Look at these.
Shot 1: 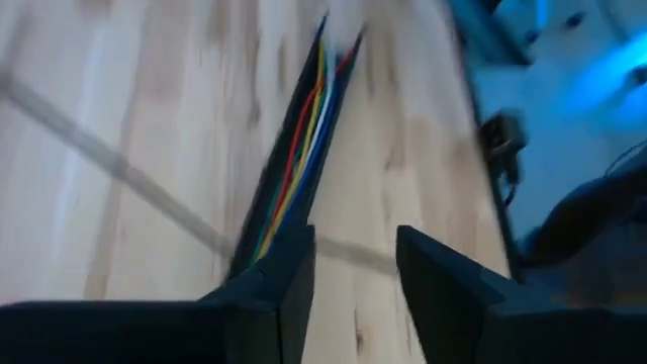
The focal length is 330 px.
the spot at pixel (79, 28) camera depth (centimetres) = 35.6
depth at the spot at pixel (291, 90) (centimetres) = 38.6
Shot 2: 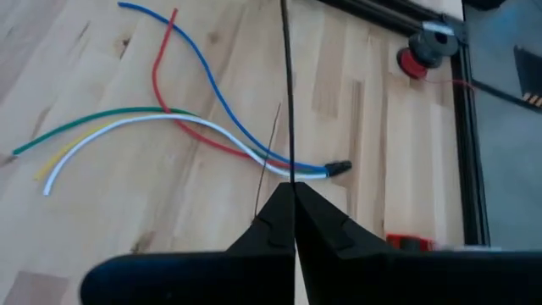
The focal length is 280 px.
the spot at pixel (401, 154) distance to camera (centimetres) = 42.7
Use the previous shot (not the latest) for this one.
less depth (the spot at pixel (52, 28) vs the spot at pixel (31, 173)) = spot at pixel (31, 173)
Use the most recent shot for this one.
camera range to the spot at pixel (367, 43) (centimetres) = 48.5
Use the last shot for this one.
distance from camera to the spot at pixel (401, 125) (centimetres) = 44.6
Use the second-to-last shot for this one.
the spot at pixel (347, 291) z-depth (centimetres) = 31.9
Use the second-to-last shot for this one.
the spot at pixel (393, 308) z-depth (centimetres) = 32.3
